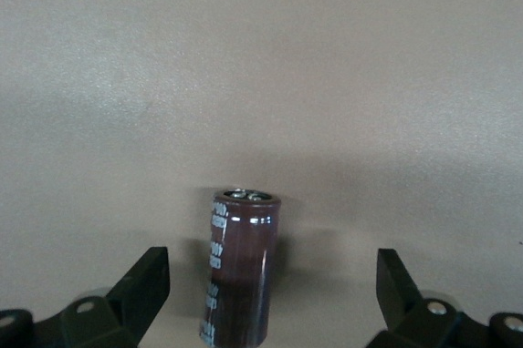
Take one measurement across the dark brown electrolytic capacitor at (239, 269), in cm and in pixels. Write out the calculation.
Actual span ≈ 2.6 cm
Edge pixels: (210, 267), (271, 273)
Span in pixels = √((271 - 210)² + (273 - 267)²) = 61 px
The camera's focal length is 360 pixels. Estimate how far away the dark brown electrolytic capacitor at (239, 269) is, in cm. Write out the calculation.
Depth = focal length · actual span / span in pixels = 360 · 2.6 / 61 = 15.3 cm
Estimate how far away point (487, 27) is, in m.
0.175
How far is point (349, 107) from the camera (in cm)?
17.2
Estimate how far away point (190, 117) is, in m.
0.167
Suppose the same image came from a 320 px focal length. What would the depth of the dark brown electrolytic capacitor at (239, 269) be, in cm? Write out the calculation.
Depth = focal length · actual span / span in pixels = 320 · 2.6 / 61 = 13.6 cm
